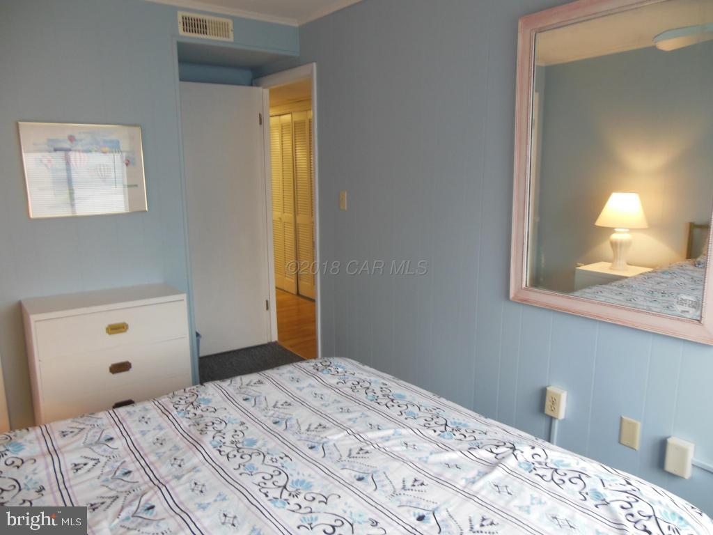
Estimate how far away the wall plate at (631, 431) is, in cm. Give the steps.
Edges: (631, 418), (629, 448)
True size ≈ 11.3 cm
Size in pixels = √((631 − 629)² + (448 − 418)²) = 30 px
Focal length ≈ 510 px
Depth = focal length × true size / size in pixels = 510 × 11.3 / 30 = 192.1 cm
